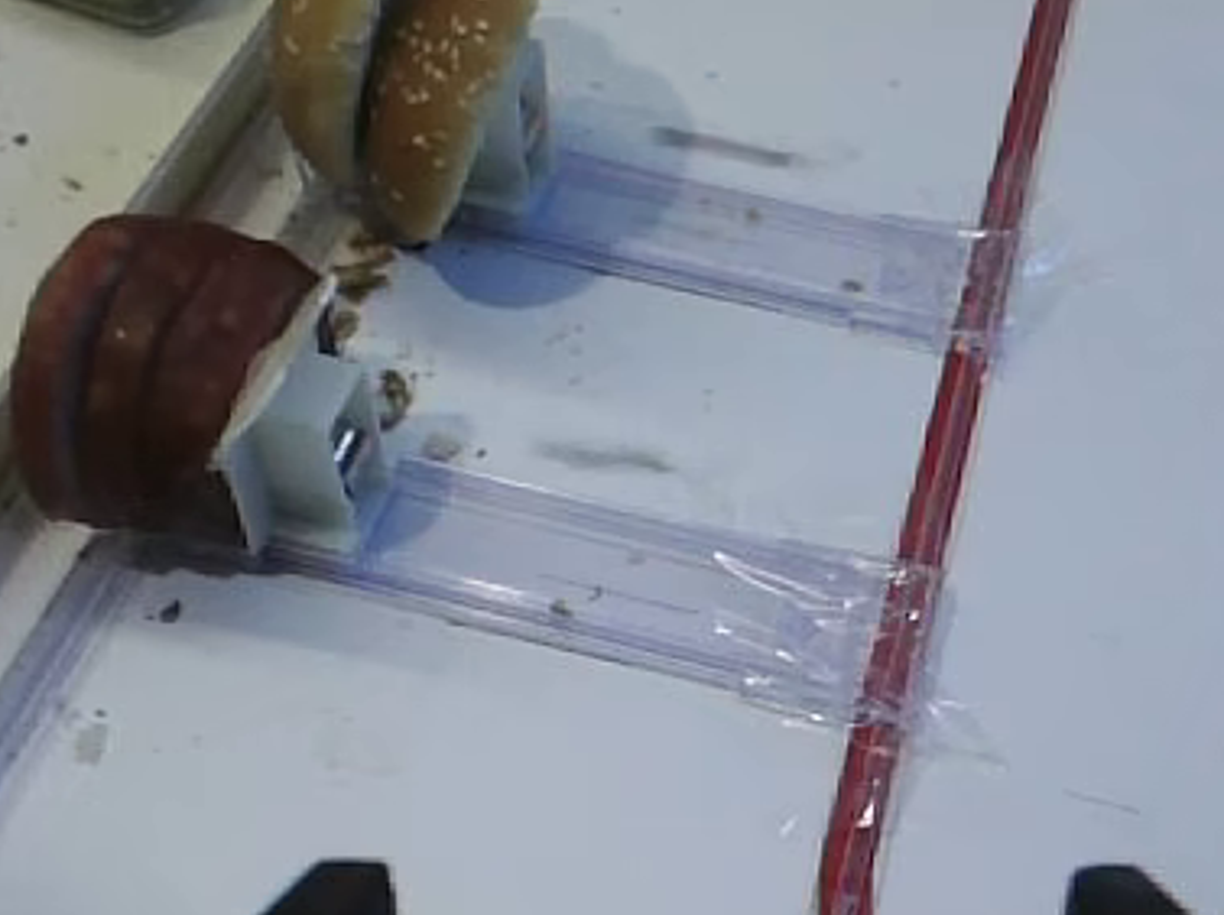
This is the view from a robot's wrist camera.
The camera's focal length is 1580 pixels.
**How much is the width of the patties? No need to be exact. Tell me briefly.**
Somewhere near 41 millimeters.

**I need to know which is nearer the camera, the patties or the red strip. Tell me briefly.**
The patties, I think.

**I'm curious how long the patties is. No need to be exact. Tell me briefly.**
Approximately 62 millimeters.

